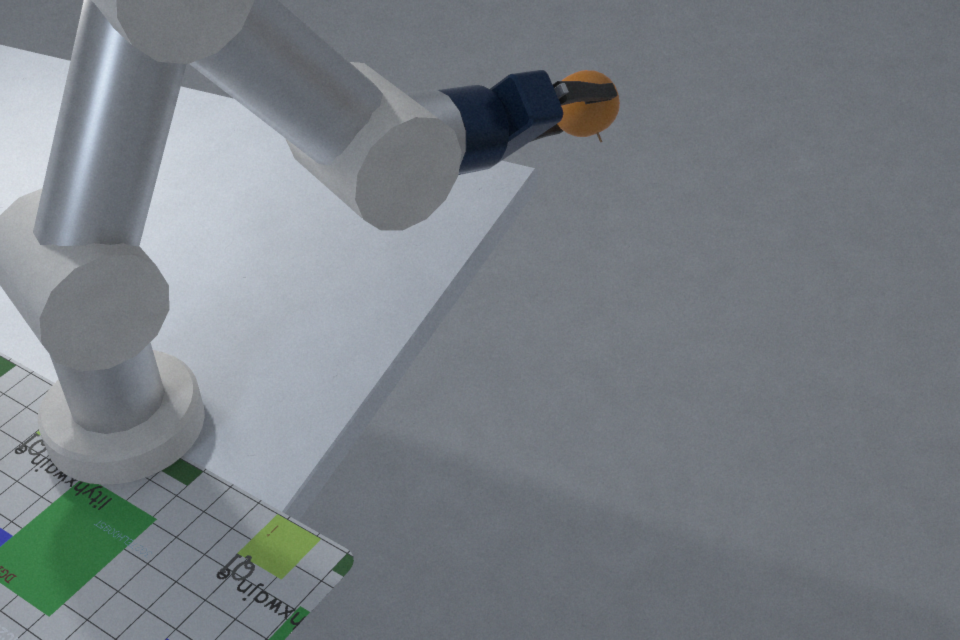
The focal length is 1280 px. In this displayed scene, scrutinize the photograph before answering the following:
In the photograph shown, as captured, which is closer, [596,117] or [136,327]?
[136,327]

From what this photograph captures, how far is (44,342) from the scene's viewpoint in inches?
37.09

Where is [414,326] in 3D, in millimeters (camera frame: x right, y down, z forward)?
(-61, 6, 1193)

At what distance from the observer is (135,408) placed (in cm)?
105.2

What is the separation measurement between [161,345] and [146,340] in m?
0.193

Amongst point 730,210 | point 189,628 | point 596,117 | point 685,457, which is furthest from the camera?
point 730,210

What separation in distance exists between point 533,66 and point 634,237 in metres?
0.702

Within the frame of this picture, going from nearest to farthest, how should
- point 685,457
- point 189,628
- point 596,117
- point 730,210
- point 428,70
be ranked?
point 189,628 < point 596,117 < point 685,457 < point 730,210 < point 428,70

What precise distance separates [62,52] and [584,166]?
140.7cm

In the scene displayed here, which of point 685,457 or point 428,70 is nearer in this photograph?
point 685,457

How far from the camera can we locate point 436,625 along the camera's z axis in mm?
1909

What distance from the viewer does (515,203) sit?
52.82 inches

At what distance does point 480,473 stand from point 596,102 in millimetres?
1037

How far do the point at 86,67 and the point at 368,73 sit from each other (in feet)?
0.826

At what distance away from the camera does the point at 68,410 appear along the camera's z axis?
107.9 cm

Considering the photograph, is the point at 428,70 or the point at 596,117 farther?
the point at 428,70

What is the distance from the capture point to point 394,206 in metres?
1.042

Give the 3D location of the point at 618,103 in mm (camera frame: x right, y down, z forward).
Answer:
(133, -209, 1237)

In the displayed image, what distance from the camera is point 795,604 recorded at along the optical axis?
191.0 centimetres

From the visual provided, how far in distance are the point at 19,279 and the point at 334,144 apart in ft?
0.845

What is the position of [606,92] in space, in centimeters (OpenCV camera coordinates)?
(11.8, -21.3, 120.1)

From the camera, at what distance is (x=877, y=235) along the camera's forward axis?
8.376 feet

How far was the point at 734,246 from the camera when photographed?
2.546 meters
